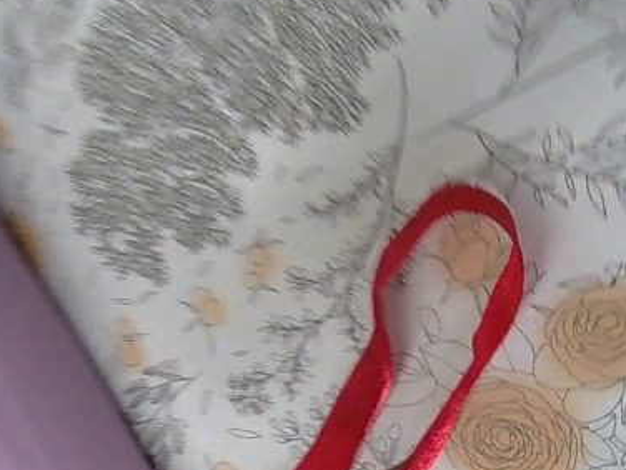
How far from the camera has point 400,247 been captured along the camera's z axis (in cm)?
19.3

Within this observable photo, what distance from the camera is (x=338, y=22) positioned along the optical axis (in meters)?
0.187

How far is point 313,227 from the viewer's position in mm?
204

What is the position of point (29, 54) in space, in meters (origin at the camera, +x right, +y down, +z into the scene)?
(-0.106, -0.067, 0.237)

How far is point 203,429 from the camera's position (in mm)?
243

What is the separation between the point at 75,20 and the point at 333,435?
0.553 ft

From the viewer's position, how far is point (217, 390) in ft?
0.772

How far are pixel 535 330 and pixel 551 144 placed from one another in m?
0.050

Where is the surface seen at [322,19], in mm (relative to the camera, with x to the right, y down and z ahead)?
(2, -60, 189)

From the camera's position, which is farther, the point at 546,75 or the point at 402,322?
the point at 402,322

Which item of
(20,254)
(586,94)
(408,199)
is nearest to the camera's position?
(586,94)

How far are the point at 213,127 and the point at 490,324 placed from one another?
10.4 centimetres

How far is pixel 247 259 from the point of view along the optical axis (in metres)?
0.217

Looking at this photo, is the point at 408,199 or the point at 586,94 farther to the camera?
the point at 408,199

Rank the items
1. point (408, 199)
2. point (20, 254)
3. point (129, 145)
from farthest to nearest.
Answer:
1. point (20, 254)
2. point (129, 145)
3. point (408, 199)

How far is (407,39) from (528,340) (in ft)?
0.288

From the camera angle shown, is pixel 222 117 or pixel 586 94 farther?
pixel 222 117

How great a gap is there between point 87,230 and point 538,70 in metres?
0.165

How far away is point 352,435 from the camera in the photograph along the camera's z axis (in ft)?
0.702

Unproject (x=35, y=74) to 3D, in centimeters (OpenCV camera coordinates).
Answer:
(-10.4, -6.0, 23.8)

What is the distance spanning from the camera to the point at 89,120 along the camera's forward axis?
23.3cm

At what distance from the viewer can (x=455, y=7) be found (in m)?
0.174

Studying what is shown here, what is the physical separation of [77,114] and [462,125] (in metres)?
0.137
